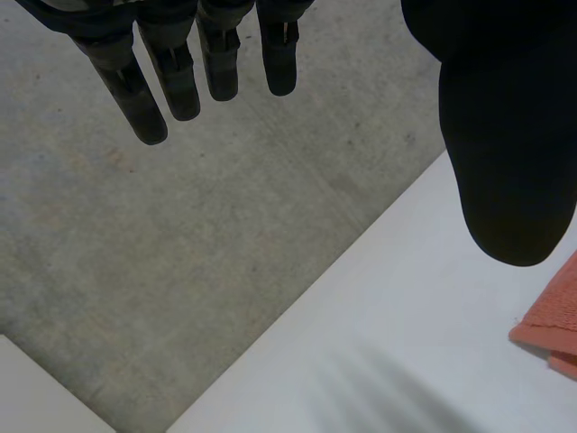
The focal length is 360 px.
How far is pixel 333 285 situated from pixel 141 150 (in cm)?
40.6

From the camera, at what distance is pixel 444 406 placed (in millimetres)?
272

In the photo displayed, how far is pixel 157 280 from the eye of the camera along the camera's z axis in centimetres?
62.3

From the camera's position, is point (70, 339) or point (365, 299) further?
point (70, 339)

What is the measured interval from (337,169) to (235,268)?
27.6 centimetres

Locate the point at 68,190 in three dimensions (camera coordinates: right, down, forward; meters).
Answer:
(-0.369, -0.048, 0.586)

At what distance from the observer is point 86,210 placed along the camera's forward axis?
59.3 cm

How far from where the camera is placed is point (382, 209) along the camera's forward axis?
726 mm

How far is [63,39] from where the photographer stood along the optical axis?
0.58 metres

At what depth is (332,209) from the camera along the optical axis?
70.1 centimetres

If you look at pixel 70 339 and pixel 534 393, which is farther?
pixel 70 339

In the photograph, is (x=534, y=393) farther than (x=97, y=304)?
No

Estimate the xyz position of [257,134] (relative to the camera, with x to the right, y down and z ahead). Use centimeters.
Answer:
(-6.0, -15.9, 66.3)

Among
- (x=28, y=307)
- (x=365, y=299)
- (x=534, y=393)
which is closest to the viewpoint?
(x=534, y=393)

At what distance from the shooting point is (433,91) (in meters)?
0.75

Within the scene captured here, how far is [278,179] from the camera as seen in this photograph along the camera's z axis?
67.4 cm

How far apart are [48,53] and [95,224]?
289 millimetres

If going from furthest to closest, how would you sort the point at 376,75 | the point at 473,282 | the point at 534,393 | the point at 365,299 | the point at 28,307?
the point at 376,75
the point at 28,307
the point at 365,299
the point at 473,282
the point at 534,393

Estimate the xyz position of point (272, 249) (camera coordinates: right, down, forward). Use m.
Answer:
(-0.032, 0.057, 0.673)

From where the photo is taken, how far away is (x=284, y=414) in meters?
0.41

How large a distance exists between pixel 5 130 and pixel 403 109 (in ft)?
2.36

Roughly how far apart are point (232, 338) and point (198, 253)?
17.2 centimetres

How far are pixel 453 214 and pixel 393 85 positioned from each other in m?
0.35
